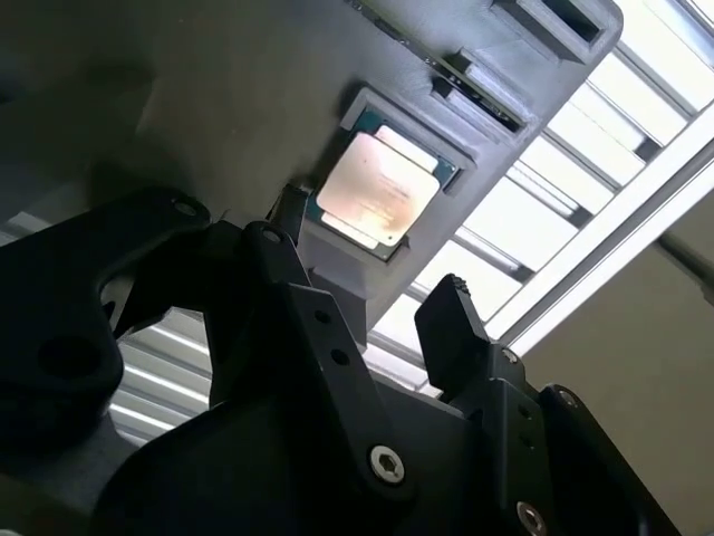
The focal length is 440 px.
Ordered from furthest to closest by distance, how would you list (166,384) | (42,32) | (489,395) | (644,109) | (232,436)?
(166,384) → (644,109) → (42,32) → (489,395) → (232,436)

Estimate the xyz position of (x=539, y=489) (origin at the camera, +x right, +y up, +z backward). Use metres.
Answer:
(0.031, -0.038, -0.074)

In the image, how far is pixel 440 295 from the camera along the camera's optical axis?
0.496ft

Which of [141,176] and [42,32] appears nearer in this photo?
[42,32]

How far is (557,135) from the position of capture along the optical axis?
19.5 cm

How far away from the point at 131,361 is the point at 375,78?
213 mm

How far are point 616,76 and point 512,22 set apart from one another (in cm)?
5.5

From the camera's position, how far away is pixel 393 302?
23.3cm

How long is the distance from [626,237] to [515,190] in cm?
6.6

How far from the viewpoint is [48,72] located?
17.3cm

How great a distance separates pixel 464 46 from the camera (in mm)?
168

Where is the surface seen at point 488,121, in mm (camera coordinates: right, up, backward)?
(48, 53, -159)

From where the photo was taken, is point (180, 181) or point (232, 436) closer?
point (232, 436)

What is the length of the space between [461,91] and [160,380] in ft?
0.778

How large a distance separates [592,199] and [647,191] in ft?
0.084

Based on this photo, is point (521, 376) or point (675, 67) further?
point (675, 67)

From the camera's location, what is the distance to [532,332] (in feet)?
0.827

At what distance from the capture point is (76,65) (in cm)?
17.1

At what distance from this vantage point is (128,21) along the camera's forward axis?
163 mm

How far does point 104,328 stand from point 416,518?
0.176 ft

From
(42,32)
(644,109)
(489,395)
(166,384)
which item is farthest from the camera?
(166,384)

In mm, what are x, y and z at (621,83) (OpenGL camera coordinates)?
(112, 77, -183)

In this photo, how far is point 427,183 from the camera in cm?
18.3
